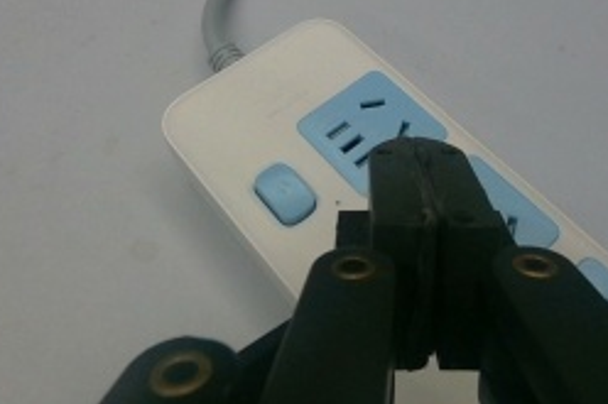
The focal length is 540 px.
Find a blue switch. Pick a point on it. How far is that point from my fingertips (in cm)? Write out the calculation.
Where the fingertips would meet: pixel (406, 182), depth: about 11.2 cm
Blue switch: pixel (283, 192), depth: about 14.9 cm
Ahead = object depth - fingertip depth = 14.9 - 11.2 = 3.7 cm
Right of the fingertips: about -3.1 cm
Down from the fingertips: about 0.5 cm
Total distance = sqrt(ahead^2 + right^2 + down^2) = sqrt(3.7^2 + (-3.1)^2 + 0.5^2) = 4.9 cm
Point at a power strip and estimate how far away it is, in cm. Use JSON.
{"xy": [273, 130], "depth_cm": 16.1}
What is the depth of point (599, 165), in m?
0.190
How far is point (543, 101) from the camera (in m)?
0.204
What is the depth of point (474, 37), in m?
0.220
